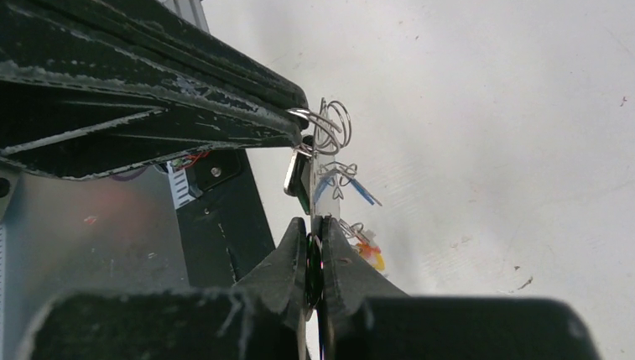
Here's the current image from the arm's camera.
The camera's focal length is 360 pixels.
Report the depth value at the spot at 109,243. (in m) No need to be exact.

0.53m.

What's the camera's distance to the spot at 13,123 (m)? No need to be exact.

0.09m.

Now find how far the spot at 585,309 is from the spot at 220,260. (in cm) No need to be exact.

39cm.

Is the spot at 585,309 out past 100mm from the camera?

Yes.

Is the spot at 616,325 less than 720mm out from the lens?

Yes.

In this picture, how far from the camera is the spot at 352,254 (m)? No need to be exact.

0.10m.

